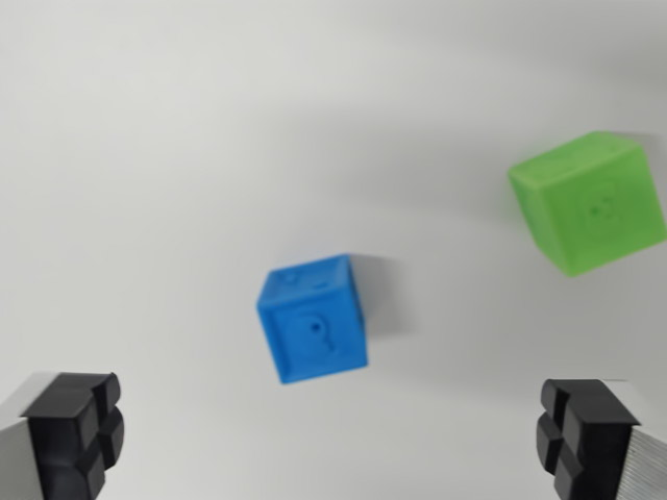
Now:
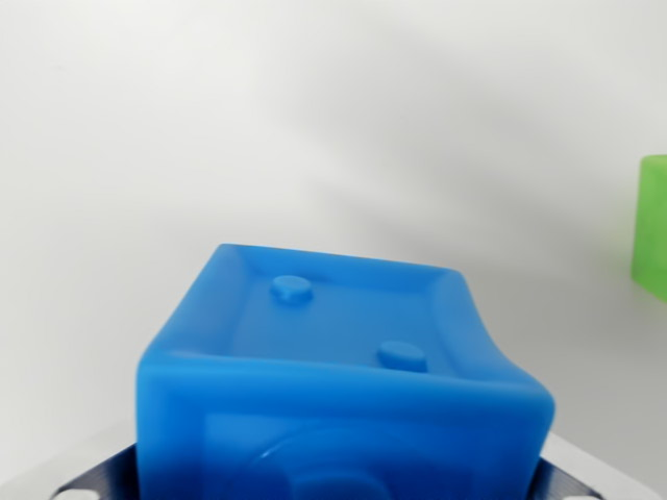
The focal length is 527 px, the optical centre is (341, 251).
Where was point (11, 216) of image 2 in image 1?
[145, 340]
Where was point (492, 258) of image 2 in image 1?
[438, 264]
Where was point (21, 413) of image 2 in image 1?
[191, 453]
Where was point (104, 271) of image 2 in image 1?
[208, 354]
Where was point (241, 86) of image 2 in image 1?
[244, 221]
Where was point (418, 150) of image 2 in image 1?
[363, 217]
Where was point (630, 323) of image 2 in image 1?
[549, 272]
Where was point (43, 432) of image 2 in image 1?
[208, 461]
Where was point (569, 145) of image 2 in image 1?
[457, 179]
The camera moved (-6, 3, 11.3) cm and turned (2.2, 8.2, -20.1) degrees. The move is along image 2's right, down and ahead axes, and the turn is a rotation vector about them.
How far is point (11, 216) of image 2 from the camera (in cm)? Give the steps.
Same point in image 1: (145, 340)
Lens distortion: small
With the camera's turn undone = (145, 340) rotated by (-2.2, -8.2, 20.1) degrees = (29, 275)
Parallax in y = 275 - 216 = 59 px
Pixels from centre = 275 - 251 = 24 px
Depth = (focal length · move down - pixels from centre · move ahead) / parallax = (527 · 3 - 24 · 11.3) / 59 = (1581 - 271.2) / 59 = 1309.8 / 59 = 22.2 cm
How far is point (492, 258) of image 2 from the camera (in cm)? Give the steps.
Same point in image 1: (438, 264)
Lens distortion: small
With the camera's turn undone = (438, 264) rotated by (-2.2, -8.2, 20.1) degrees = (349, 303)
Parallax in x = 349 - 492 = -143 px
Pixels from centre = 349 - 341 = 8 px
Depth = (focal length · move right - pixels from centre · move ahead) / parallax = (527 · (-6) - 8 · 11.3) / (-143) = (-3162 - 90.4) / (-143) = -3252.4 / (-143) = 22.7 cm
